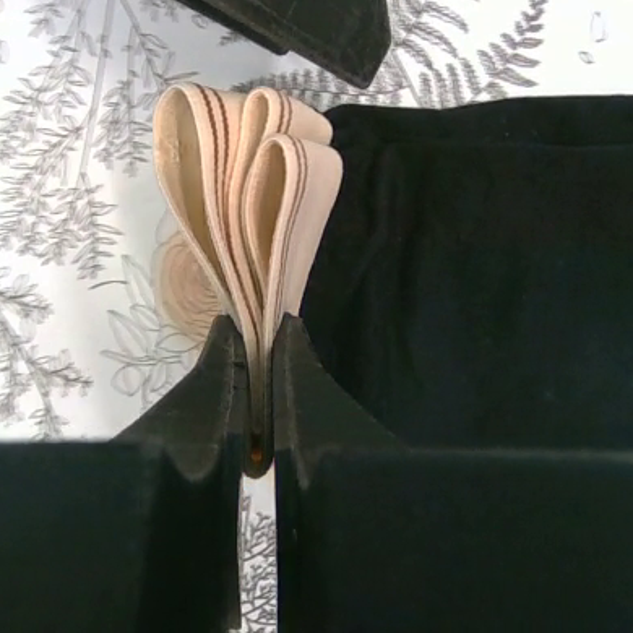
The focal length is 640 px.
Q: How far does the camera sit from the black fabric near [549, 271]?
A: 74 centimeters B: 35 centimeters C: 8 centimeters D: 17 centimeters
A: D
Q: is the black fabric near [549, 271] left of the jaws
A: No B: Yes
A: A
